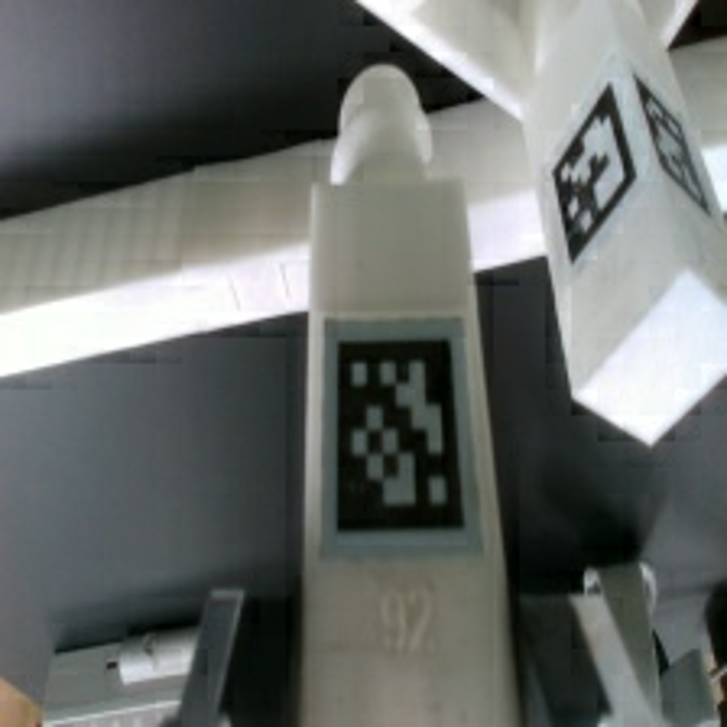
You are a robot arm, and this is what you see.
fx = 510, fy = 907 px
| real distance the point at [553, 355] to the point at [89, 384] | 24.5 centimetres. |
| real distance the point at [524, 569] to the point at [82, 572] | 33.1 centimetres. |
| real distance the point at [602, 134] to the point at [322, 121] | 10.3 centimetres. |
